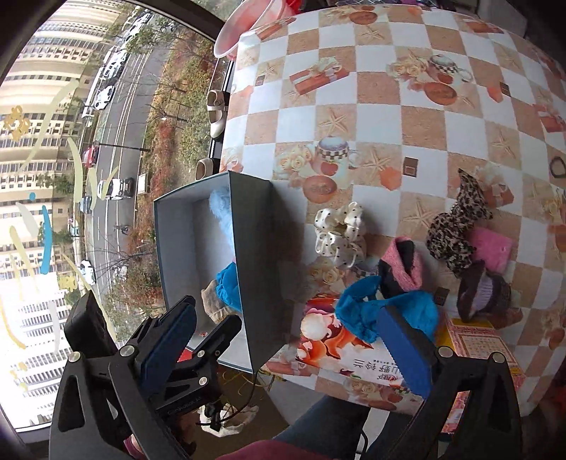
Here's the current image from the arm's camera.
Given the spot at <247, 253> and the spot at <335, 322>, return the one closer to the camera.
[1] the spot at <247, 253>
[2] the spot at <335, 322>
2
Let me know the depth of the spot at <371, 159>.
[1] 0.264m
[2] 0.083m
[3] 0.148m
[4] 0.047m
1
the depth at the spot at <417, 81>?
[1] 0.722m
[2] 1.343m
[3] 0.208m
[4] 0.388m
3
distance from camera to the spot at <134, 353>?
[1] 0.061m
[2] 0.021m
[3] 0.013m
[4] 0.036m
1
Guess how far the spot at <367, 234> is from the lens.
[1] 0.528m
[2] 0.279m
2
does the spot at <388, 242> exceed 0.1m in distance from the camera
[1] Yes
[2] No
1
